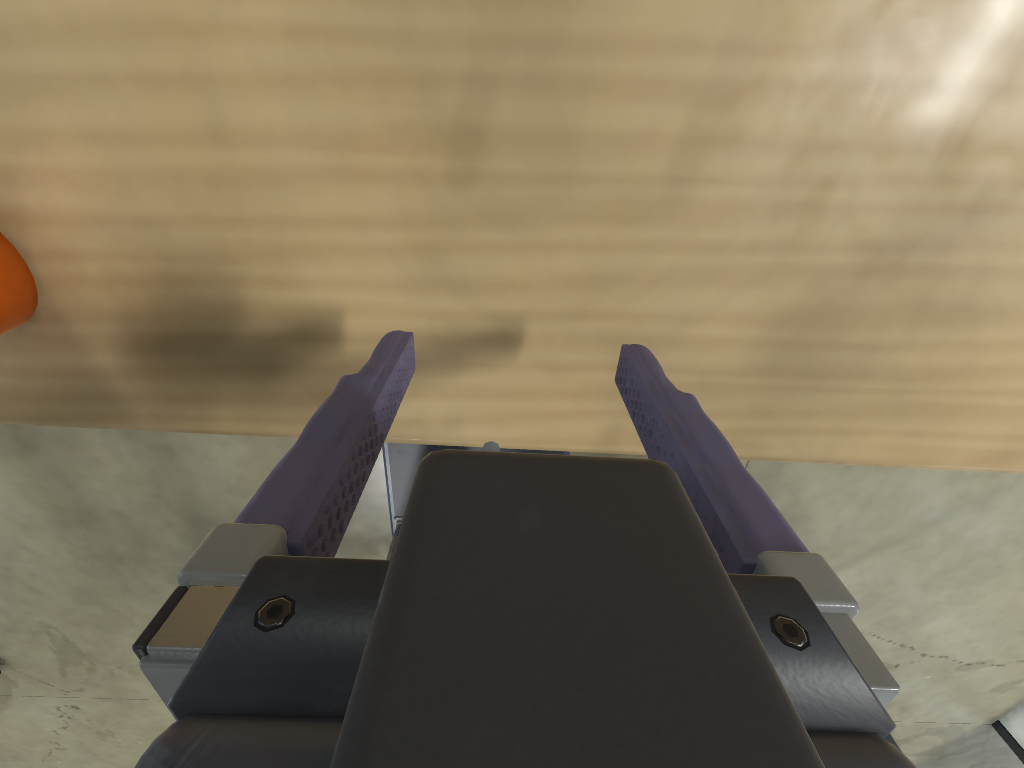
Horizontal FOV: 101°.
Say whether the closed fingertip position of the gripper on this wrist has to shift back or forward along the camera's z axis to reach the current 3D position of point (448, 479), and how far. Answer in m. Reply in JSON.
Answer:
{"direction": "back", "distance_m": 0.123}

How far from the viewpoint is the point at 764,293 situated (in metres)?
0.208

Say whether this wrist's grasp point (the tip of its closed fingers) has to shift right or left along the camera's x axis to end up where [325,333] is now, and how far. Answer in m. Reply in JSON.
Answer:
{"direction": "left", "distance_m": 0.099}

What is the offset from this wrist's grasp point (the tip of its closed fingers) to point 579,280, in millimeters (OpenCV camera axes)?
(31, -39, 36)

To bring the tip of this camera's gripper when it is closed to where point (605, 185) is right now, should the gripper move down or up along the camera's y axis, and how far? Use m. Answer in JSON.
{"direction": "up", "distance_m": 0.076}

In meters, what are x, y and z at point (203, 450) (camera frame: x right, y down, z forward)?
(-1.020, 0.220, 1.390)

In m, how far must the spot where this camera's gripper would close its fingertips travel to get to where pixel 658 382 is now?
0.056

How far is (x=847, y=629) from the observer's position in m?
0.068

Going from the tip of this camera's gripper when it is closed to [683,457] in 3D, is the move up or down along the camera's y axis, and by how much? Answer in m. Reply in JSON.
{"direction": "down", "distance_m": 0.029}

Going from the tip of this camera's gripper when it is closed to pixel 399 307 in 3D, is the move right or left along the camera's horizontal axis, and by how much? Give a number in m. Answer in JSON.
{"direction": "left", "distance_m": 0.058}

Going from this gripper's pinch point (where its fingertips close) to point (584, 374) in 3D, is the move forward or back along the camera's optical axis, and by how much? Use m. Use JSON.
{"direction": "forward", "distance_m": 0.062}

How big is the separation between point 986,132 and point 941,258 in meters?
0.052

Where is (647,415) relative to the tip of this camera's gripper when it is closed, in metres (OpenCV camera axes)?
(0.041, 0.021, -0.036)

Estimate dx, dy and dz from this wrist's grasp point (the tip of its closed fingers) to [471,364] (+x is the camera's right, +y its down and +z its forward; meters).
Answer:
(-0.024, 0.000, 0.058)

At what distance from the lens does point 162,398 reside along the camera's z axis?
237 mm

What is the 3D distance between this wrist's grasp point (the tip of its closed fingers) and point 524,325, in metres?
0.051

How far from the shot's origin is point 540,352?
0.223 metres

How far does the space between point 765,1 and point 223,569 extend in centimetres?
23.5

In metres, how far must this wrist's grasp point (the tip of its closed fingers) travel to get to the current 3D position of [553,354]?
0.059

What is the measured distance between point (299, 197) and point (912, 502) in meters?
2.086
